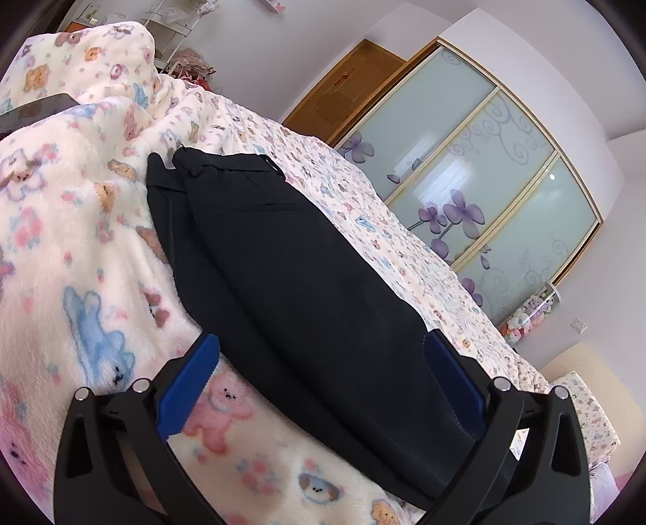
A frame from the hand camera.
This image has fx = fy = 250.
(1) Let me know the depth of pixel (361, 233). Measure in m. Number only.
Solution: 0.51
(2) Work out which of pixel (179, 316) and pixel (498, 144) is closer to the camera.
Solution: pixel (179, 316)
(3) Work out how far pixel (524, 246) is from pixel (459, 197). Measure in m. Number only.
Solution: 0.80
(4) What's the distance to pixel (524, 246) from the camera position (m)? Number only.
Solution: 1.71
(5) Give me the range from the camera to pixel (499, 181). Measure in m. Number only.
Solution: 1.71
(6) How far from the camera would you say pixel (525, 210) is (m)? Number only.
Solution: 1.65
